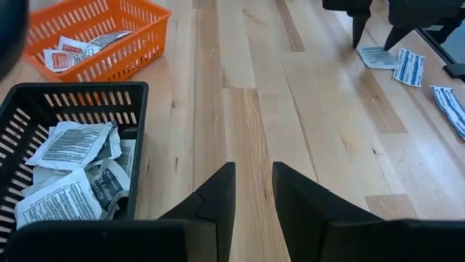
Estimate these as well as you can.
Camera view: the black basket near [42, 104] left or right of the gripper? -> Left.
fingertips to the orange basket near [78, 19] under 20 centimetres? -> No.
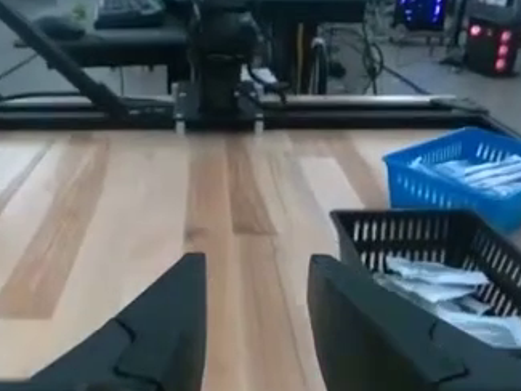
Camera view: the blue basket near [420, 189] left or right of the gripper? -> Right.
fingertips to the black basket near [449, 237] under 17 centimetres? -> No.
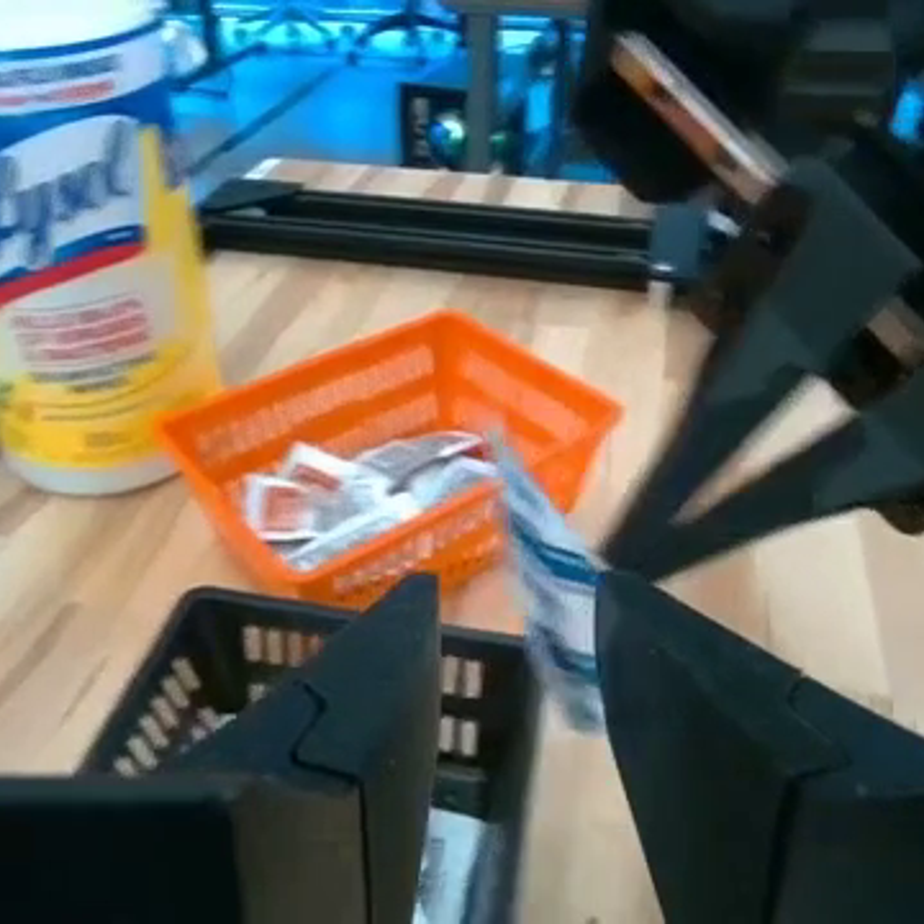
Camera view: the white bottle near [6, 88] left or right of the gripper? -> Left.
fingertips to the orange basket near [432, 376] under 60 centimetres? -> Yes.
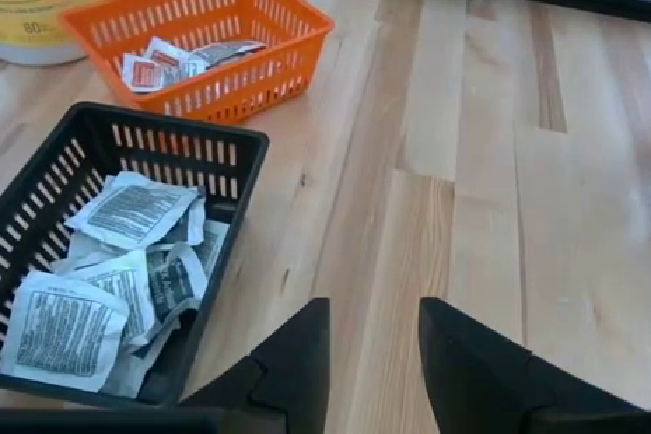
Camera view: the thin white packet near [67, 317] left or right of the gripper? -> Left.
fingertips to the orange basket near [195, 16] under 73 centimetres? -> Yes.
